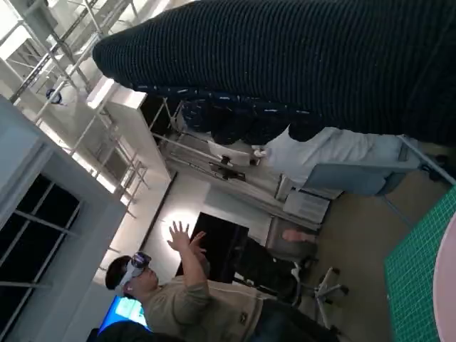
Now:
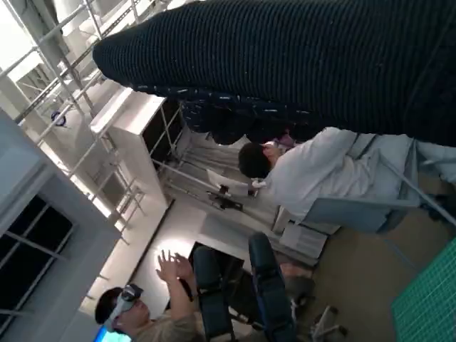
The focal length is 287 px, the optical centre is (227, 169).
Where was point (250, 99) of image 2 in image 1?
on the gripper
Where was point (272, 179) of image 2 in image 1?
[271, 147]
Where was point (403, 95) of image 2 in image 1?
on the gripper
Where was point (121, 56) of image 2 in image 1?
on the gripper
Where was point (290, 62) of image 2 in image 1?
on the gripper
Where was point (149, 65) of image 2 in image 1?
on the gripper
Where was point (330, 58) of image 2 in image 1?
on the gripper
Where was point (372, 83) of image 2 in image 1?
on the gripper
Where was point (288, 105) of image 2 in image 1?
on the gripper
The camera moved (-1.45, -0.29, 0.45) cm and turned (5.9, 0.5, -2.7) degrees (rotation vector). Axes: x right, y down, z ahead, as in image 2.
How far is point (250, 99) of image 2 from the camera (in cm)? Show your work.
Same point in image 1: it moves with the camera, so can't triangulate
Depth by eye ≈ 7.0 cm
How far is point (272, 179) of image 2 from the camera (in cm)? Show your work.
Same point in image 1: (271, 147)
Lens distortion: small
Corrected for the turn = (271, 147) rotated by (-5.9, -0.5, 2.7) degrees = (269, 179)
Shift in x = 269 − 272 = -3 px, too small to triangulate
Depth by eye ≈ 126.9 cm
